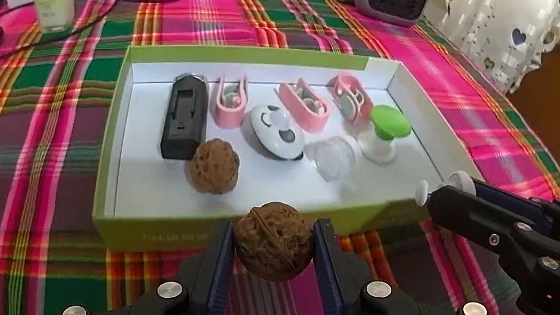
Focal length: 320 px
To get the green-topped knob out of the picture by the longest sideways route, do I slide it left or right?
left
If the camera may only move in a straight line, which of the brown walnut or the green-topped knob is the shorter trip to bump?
the brown walnut
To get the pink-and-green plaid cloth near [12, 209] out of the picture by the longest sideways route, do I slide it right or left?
right
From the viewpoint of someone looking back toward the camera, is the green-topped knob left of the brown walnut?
yes
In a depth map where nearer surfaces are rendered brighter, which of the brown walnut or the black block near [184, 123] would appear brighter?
the brown walnut
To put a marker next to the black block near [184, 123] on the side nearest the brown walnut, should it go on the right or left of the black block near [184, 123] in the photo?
right
